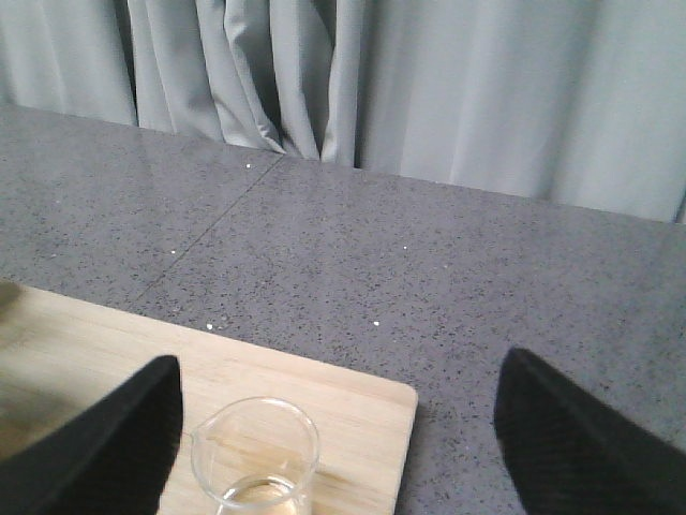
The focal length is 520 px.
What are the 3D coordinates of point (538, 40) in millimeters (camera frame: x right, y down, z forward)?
(180, -193, 497)

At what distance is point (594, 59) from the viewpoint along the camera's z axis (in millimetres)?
503

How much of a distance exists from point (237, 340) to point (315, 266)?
0.344ft

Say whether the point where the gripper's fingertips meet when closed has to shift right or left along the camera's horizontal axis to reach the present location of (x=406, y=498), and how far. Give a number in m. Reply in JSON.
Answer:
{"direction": "right", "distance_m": 0.030}

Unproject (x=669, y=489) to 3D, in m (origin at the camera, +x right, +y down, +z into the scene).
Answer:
(0.040, 0.030, 0.065)

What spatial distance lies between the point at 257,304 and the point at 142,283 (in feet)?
0.30

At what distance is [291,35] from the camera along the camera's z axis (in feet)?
1.76

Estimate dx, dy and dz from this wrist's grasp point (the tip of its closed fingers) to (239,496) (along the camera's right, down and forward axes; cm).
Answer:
(-5.1, 8.5, 13.1)

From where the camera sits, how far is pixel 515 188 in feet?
1.89

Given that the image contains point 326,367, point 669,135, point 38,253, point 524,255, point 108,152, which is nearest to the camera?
point 326,367

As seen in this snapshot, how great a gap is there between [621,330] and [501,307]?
8.7 centimetres

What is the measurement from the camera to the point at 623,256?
483 mm

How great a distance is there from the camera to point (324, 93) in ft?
1.94

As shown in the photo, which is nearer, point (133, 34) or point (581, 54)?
point (581, 54)

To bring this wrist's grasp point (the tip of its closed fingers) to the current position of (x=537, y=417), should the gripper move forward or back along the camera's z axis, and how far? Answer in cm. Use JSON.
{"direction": "back", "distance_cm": 2.1}

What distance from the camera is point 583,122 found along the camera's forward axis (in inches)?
21.06

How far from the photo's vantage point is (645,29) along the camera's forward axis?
473 millimetres

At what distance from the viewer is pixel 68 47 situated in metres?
0.64

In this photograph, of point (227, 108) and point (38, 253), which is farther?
point (227, 108)

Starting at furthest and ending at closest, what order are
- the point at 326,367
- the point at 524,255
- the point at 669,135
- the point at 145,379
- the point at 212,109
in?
1. the point at 212,109
2. the point at 669,135
3. the point at 524,255
4. the point at 326,367
5. the point at 145,379

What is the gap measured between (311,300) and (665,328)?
10.58 inches

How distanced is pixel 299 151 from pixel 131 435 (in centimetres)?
55.6

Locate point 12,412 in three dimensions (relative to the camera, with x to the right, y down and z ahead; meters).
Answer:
(-0.177, 0.088, 0.281)

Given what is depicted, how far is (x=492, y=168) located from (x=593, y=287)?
0.599 feet

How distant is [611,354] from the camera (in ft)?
1.22

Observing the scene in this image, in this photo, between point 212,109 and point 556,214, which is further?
point 212,109

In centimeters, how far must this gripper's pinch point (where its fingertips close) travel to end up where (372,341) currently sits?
25.4
